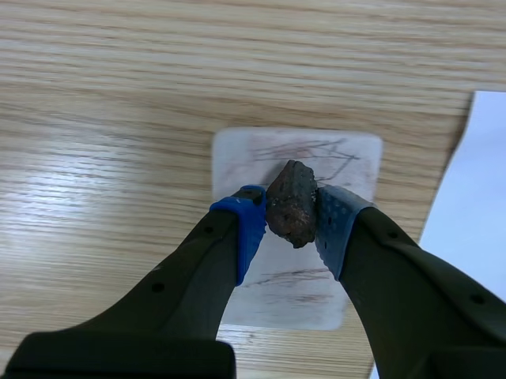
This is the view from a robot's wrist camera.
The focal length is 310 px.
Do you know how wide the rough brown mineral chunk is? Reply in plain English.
The physical width of the rough brown mineral chunk comes out to 0.020 m.
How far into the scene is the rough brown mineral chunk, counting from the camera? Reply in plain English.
The rough brown mineral chunk has a depth from the camera of 0.124 m.
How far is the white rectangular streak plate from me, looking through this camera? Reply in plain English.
In this image, the depth of the white rectangular streak plate is roughly 0.116 m.
